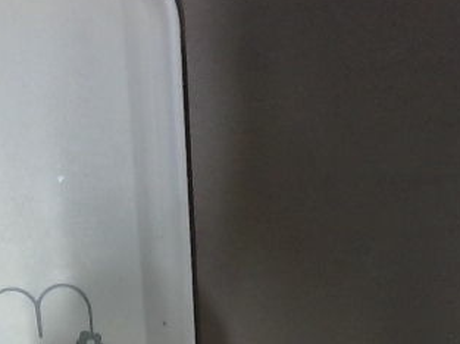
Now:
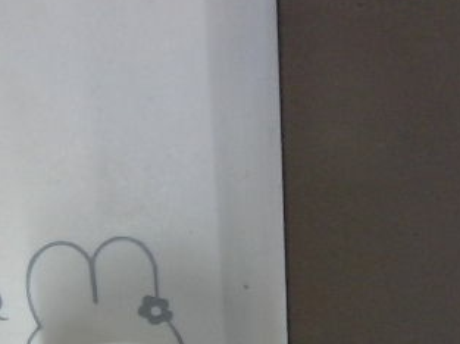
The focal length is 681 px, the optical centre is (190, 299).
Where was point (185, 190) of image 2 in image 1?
[114, 246]
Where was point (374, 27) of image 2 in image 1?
[261, 119]
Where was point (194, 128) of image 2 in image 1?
[120, 197]
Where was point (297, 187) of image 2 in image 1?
[204, 243]
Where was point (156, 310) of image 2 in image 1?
[91, 343]
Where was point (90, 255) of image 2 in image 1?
[36, 298]
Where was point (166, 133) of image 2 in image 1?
[97, 201]
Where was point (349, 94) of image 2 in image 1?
[243, 171]
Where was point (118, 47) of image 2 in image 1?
[56, 133]
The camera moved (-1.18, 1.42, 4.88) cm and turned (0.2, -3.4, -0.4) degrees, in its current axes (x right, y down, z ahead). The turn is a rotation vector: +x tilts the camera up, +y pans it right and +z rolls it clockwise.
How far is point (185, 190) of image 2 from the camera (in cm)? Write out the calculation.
Same point in image 1: (114, 246)
Lens distortion: small
Without the rotation = (114, 246) rotated by (-0.2, 3.4, 0.4) degrees = (155, 248)
Shift in y = 248 - 190 = 58 px
Pixels from centre = 248 - 299 = -51 px
Depth = (focal length * move down - pixels from centre * move ahead) / shift = (681 * 1.42 - (-51) * 4.88) / 58 = (967.02 - (-248.88)) / 58 = 1215.9 / 58 = 21.0 cm
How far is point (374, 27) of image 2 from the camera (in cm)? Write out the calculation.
Same point in image 1: (261, 119)
Lens distortion: small
Without the rotation = (261, 119) rotated by (-0.2, 3.4, 0.4) degrees = (303, 121)
Shift in y = 121 - 27 = 94 px
Pixels from centre = 121 - 299 = -178 px
Depth = (focal length * move down - pixels from centre * move ahead) / shift = (681 * 1.42 - (-178) * 4.88) / 94 = (967.02 - (-868.64)) / 94 = 1835.66 / 94 = 19.5 cm
